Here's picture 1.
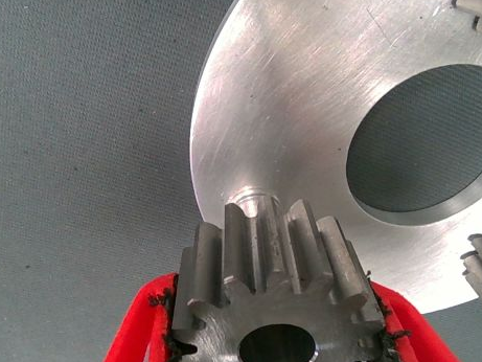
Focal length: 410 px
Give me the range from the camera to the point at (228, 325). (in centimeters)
about 7.5 centimeters
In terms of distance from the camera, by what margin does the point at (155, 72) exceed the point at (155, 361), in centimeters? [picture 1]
about 3.7 centimeters
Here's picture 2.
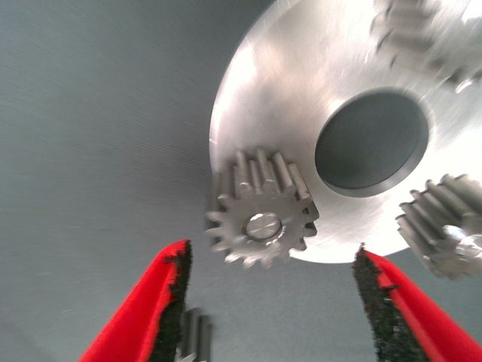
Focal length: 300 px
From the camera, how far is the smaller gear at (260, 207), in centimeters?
about 10.4 centimeters
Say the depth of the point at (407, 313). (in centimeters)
about 6.5 centimeters
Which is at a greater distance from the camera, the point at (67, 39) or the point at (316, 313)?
the point at (316, 313)
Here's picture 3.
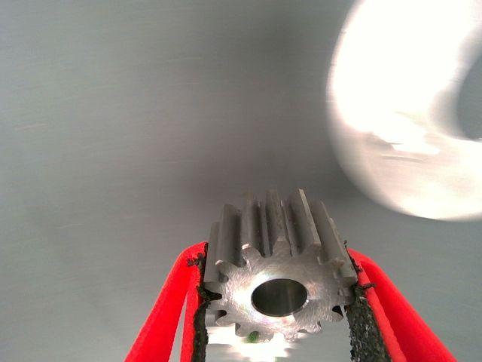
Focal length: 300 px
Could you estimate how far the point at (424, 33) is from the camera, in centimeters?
about 11.8 centimeters
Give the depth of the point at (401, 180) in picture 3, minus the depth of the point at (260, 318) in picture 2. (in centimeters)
-4.9 centimeters
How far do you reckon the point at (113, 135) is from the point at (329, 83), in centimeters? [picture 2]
about 9.0 centimeters
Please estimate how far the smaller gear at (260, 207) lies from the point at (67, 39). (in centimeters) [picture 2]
about 9.0 centimeters
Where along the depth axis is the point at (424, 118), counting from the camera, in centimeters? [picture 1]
about 12.1 centimeters
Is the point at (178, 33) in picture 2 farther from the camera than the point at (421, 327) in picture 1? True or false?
true
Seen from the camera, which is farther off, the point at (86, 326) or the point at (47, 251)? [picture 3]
the point at (86, 326)
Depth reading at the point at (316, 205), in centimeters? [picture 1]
about 12.6 centimeters
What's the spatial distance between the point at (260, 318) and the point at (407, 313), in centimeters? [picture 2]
about 15.5 centimeters
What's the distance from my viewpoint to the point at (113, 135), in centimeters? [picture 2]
about 12.2 centimeters
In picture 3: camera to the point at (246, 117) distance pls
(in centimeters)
about 13.7 centimeters
